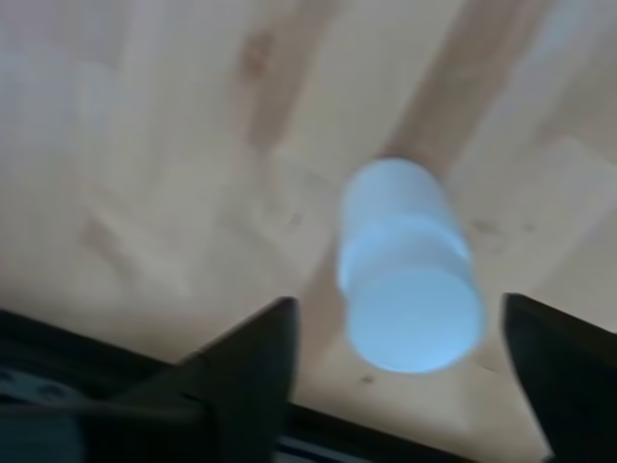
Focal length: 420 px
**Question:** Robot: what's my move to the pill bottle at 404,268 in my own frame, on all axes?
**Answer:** 0.001 m to the right, 0.013 m up and 0.002 m back, gripper frame.

